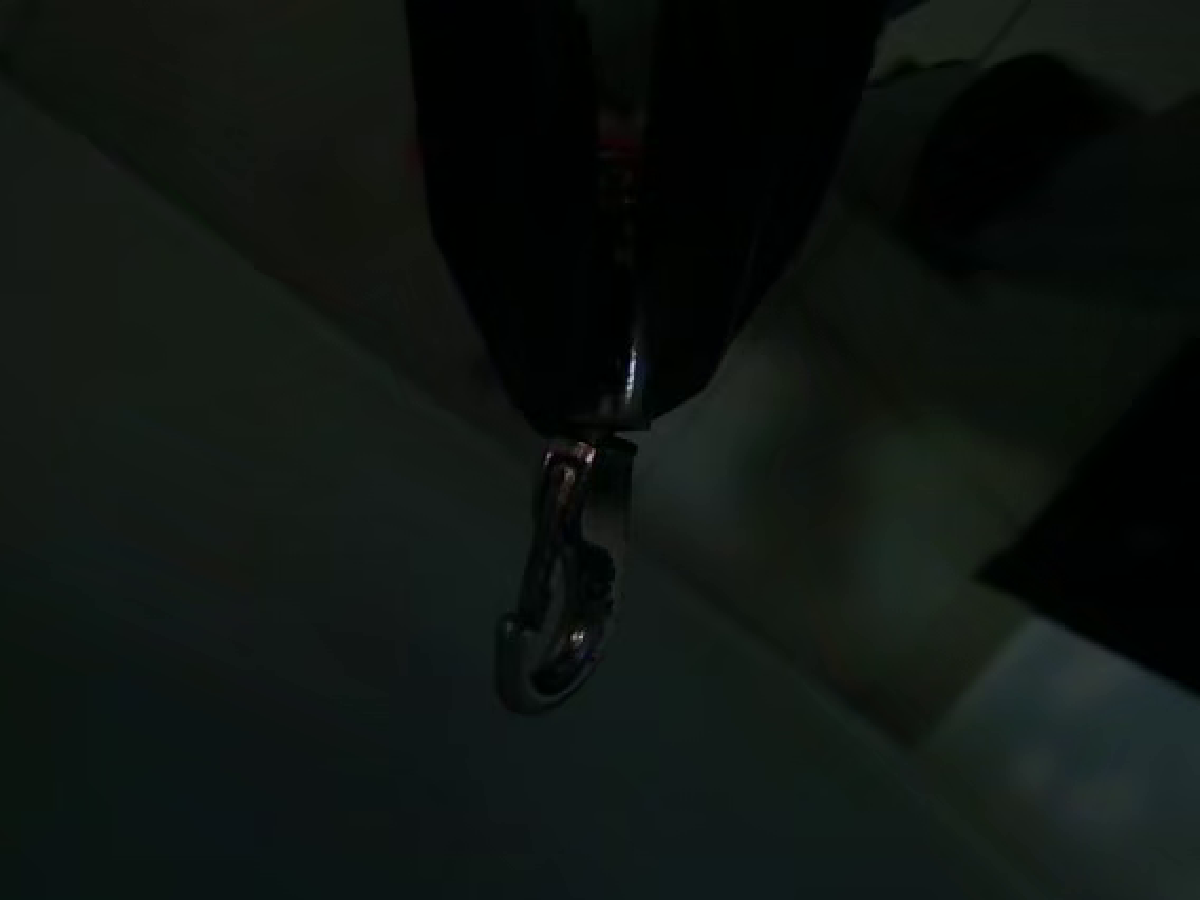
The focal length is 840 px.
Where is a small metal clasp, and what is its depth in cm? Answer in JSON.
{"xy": [565, 601], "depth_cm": 9.9}
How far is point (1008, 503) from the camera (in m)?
0.867
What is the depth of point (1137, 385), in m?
0.845
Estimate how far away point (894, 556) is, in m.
0.867
